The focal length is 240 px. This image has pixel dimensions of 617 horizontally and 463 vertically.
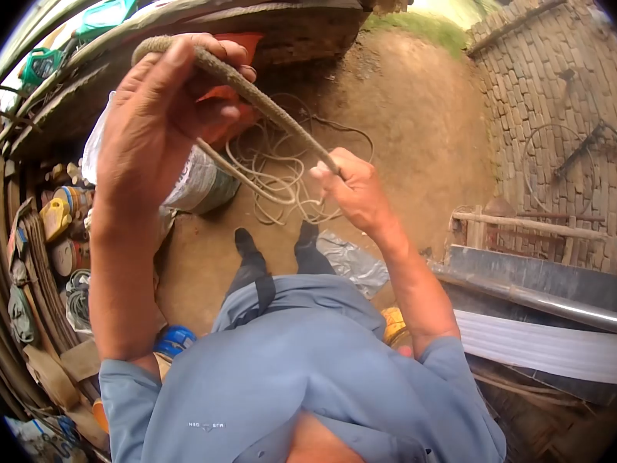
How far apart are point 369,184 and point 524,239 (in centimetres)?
185.7

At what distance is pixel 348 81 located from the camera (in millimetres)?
1214

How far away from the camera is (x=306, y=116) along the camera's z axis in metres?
1.17

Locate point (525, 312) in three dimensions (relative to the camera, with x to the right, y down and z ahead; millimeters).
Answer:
(1332, 501, 931)

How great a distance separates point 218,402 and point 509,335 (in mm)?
1596

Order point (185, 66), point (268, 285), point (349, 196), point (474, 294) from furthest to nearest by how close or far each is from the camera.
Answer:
point (474, 294) → point (268, 285) → point (349, 196) → point (185, 66)

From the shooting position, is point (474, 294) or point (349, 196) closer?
point (349, 196)

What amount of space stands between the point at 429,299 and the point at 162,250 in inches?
54.27

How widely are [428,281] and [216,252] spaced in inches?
47.38

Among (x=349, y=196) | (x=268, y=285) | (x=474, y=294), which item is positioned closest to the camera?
(x=349, y=196)

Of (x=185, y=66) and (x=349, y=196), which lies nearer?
(x=185, y=66)

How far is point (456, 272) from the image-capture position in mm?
1321

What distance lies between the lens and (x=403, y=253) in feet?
1.04

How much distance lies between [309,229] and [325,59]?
1.03 metres

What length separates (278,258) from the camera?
4.474 feet

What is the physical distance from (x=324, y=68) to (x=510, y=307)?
6.168 feet

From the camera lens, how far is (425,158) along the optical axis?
1.39 metres

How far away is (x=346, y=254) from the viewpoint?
4.819ft

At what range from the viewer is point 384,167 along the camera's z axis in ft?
4.55

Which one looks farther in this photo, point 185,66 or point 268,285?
point 268,285

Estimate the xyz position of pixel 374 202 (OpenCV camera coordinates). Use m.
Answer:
(0.088, -0.039, 0.305)

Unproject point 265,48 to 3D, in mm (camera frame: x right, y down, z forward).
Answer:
(-218, -903, 899)

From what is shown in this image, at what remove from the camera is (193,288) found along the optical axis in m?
1.29
